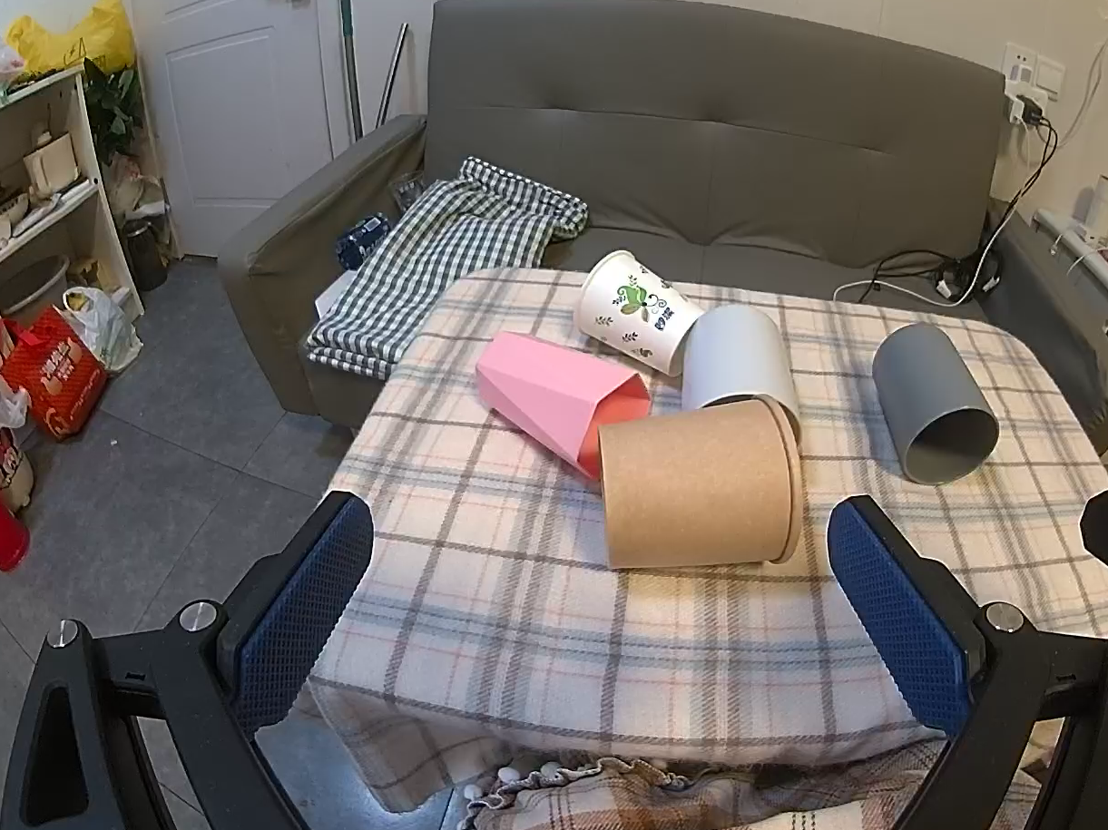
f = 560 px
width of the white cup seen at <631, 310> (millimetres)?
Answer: Best guess: 80 mm.
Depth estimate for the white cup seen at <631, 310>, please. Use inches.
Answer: Approximately 15.1 in.
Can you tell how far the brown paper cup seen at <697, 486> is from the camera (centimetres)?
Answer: 23.5 cm.
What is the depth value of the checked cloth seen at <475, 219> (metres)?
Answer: Looks like 0.912 m.
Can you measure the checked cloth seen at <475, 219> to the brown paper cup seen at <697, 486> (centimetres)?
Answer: That's roughly 77.0 cm.
